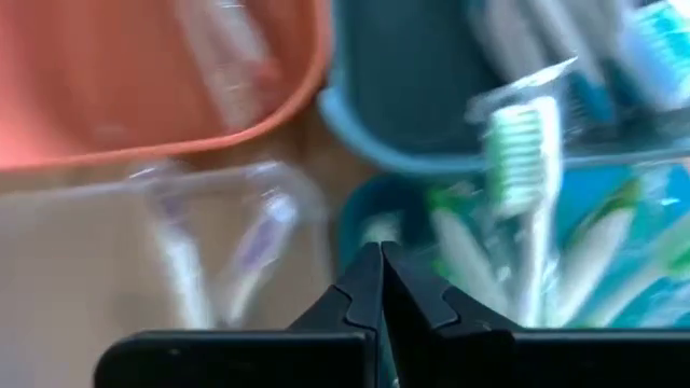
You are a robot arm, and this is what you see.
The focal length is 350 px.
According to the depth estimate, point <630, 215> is 122 millimetres from the camera.
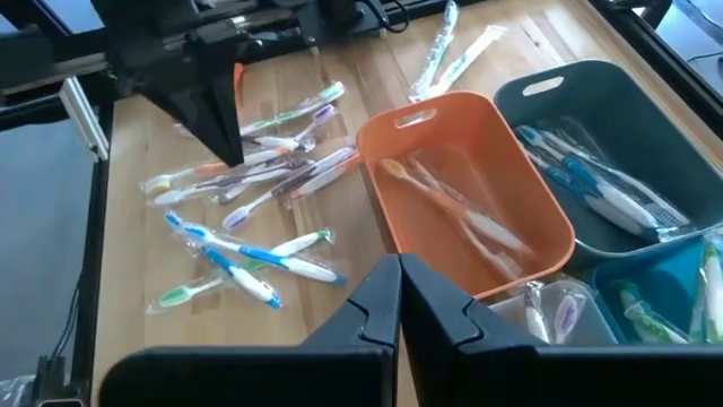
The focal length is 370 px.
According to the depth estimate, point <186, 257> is 410 millimetres from the camera.
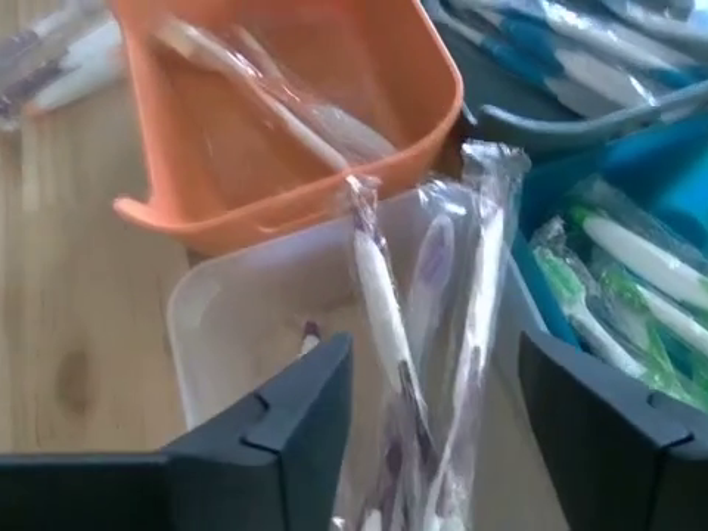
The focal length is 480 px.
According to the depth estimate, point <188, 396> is 169 millimetres from the camera.
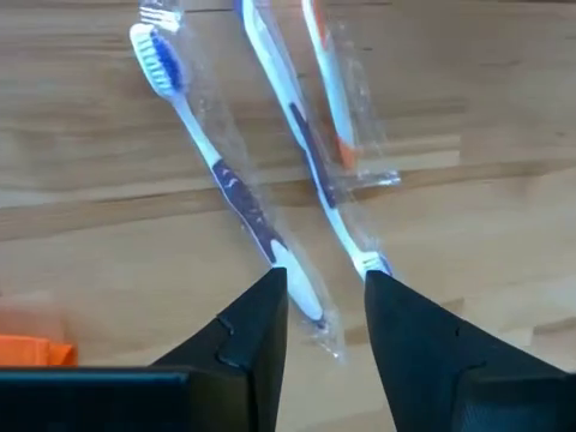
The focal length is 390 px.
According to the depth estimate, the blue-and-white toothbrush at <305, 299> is 234 millimetres from the camera.
